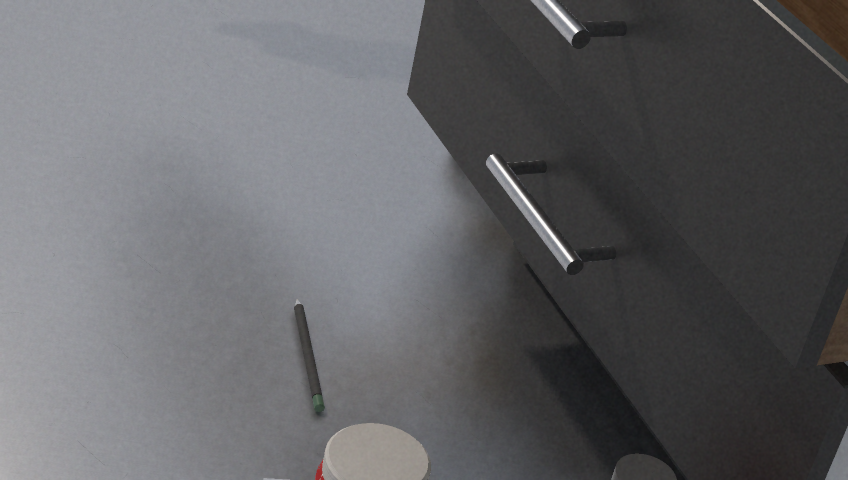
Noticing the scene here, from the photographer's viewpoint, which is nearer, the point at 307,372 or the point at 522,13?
the point at 522,13

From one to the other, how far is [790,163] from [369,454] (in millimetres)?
305

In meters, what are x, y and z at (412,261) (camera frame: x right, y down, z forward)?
(-0.009, 0.017, 1.285)

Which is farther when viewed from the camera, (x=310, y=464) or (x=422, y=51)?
(x=422, y=51)

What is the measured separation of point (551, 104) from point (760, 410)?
0.842ft

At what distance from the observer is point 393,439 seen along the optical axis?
90.7cm

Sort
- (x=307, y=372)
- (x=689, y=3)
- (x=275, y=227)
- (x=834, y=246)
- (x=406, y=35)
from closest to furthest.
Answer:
(x=834, y=246)
(x=689, y=3)
(x=307, y=372)
(x=275, y=227)
(x=406, y=35)

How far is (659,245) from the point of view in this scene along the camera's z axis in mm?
880

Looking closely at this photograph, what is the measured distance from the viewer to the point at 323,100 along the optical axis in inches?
58.02

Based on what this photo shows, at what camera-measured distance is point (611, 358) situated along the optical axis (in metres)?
0.938

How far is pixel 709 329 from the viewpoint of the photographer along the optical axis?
84.3 cm

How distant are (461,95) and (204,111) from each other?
0.396 m

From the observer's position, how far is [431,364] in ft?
3.871

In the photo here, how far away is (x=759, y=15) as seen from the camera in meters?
0.725

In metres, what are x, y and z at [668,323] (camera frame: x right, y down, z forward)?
(0.134, 0.046, 0.879)

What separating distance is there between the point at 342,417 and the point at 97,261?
0.785ft

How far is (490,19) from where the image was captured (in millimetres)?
1043
